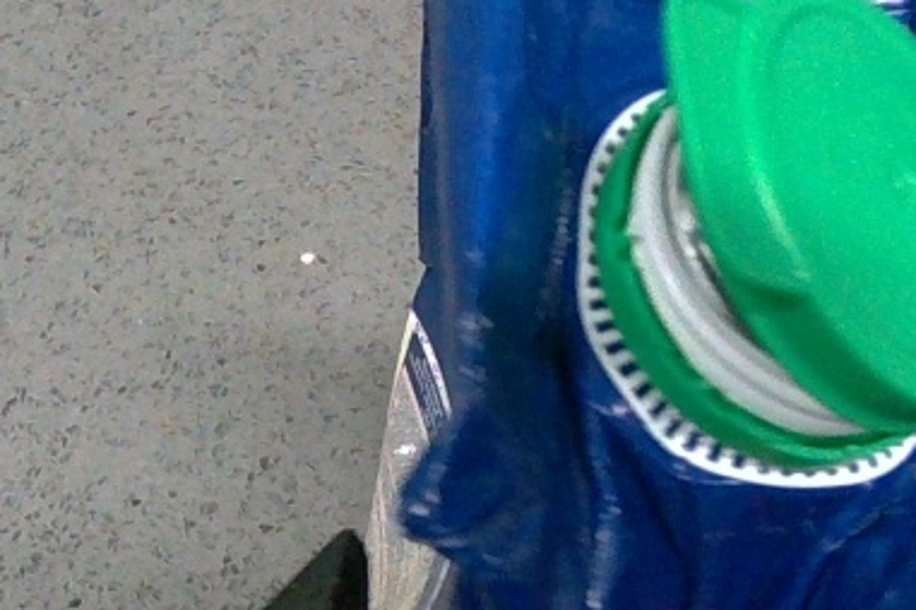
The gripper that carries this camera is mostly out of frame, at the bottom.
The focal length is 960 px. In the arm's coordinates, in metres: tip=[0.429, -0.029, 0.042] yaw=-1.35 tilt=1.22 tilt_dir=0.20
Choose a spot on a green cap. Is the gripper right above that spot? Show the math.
Green cap: pixel (845, 222)
Going straight down, the gripper lands at: (587, 596)
Offset right in the image: about 0.008 m
Offset up in the image: about -0.002 m
Image right, in the arm's axes = (cos(yaw), sin(yaw)) = (cos(-1.35), sin(-1.35)) = (0.219, -0.976)
Image up, in the arm's axes = (-sin(yaw), cos(yaw)) = (0.976, 0.219)
Move = offset right * image right + offset up * image up = 0.008 * (0.219, -0.976) + (-0.002) * (0.976, 0.219) = (0.000, -0.008) m
Target = tip + move = (0.429, -0.029) + (0.000, -0.008) = (0.429, -0.037) m
Distance to move = sqrt(0.000^2 + (-0.008)^2) = 0.008 m
Lined up (within 0.02 m)? 0.008 < 0.02, so yes
